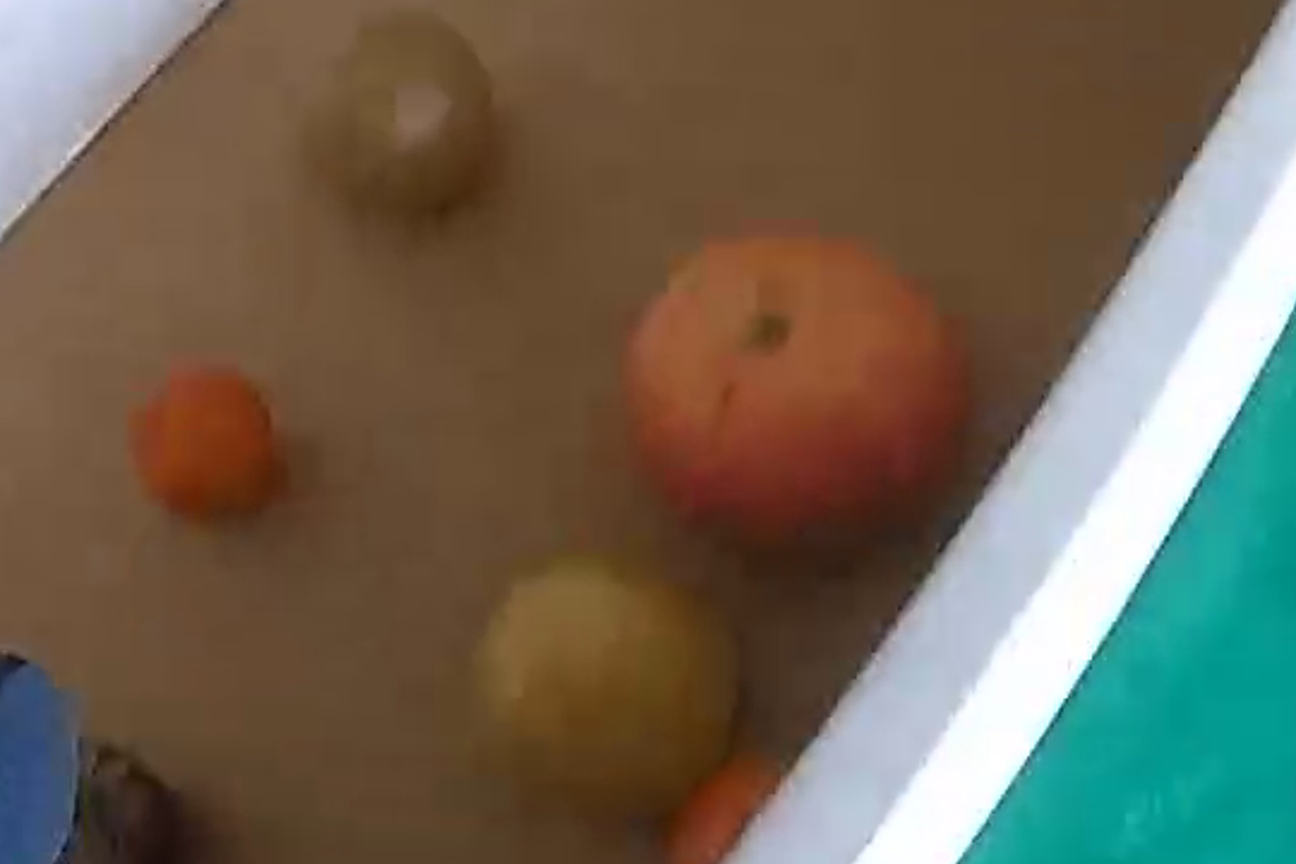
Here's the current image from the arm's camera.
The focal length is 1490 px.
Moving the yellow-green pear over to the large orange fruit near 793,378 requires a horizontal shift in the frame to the right.
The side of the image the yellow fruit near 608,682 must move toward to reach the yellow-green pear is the left.
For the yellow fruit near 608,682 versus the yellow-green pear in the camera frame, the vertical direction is down.
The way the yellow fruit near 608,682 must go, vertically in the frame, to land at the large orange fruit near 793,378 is up.
